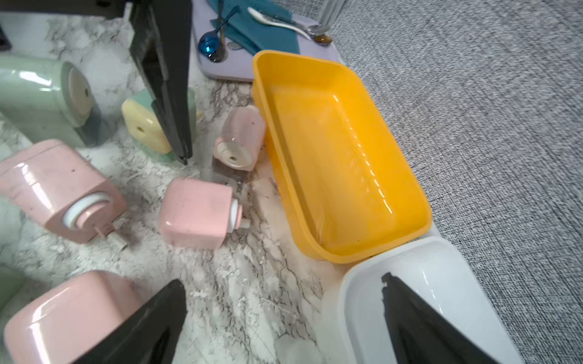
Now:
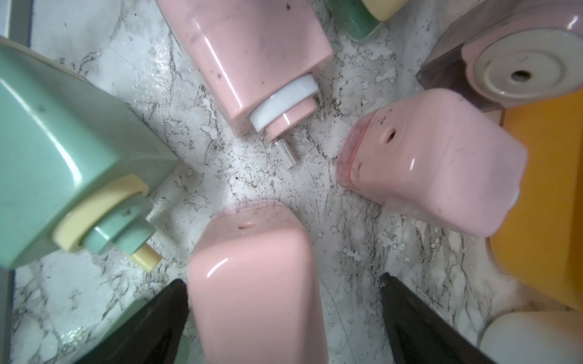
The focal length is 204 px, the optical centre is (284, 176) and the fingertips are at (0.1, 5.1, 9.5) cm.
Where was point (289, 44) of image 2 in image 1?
[75, 183]
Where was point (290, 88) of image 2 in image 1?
[83, 200]
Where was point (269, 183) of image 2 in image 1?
[115, 267]
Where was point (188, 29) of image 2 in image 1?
[12, 193]
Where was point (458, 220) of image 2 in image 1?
[203, 232]
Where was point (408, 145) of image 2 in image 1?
[163, 206]
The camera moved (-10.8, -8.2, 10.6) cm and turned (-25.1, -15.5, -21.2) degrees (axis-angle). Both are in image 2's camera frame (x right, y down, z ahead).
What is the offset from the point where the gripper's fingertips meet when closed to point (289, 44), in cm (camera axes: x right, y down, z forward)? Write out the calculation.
Match in image 1: (75, 183)
Lens distortion: small
Without the rotation = (75, 183) rotated by (25.1, 15.5, 21.2) degrees = (169, 33)
Shift in x = 169 − 289 = -120 px
Pixels from centre = 169 − 284 = -115 px
Depth = (focal length × move right − pixels from centre × move ahead) / shift = (204 × (-10.8) − (-115) × 10.6) / (-120) = (-2203.2 − (-1219)) / (-120) = -984.2 / (-120) = 8.2 cm
Right of the camera ≈ 0.2 cm
Down from the camera ≈ -4.9 cm
Offset = (right, down, depth) − fingertips = (0.2, -4.9, 8.2) − (0.1, 5.1, 9.5) = (0.1, -10.0, -1.3) cm
Is that point where the fingertips would close? no
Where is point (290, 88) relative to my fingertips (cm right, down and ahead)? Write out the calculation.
Match in image 1: (83, 200)
Lens distortion: small
Without the rotation = (83, 200) rotated by (25.1, 15.5, 21.2) degrees = (175, 53)
Shift in x = 175 − 290 = -115 px
Pixels from centre = 175 − 284 = -109 px
Depth = (focal length × move right − pixels from centre × move ahead) / shift = (204 × (-10.8) − (-109) × 10.6) / (-115) = (-2203.2 − (-1155.4)) / (-115) = -1047.8 / (-115) = 9.1 cm
Right of the camera ≈ 0.3 cm
Down from the camera ≈ -3.6 cm
Offset = (right, down, depth) − fingertips = (0.3, -3.6, 9.1) − (0.1, 5.1, 9.5) = (0.2, -8.7, -0.4) cm
Is that point where the fingertips would close? no
